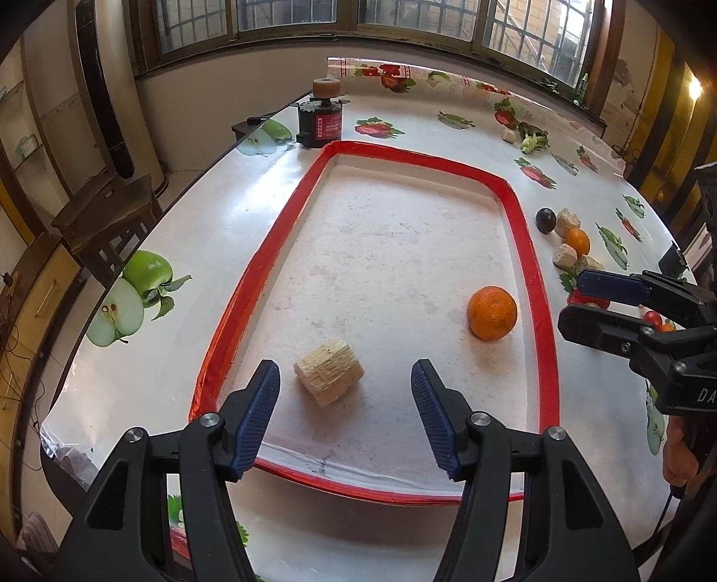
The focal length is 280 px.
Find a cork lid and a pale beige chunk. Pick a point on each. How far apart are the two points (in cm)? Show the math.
Cork lid: pixel (326, 89), depth ≈ 26.5 cm
Pale beige chunk: pixel (329, 378), depth ≈ 13.5 cm
Difference across the image ≈ 28.9 cm
Depth difference = 26.5 − 13.5 = 13.0 cm
Distance = √(difference across the image² + depth difference²) = √(28.9² + 13.0²) = 31.7 cm
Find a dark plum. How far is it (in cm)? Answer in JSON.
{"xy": [546, 219], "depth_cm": 24.1}
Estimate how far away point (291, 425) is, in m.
0.143
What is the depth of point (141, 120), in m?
1.133
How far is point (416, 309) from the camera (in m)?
0.189
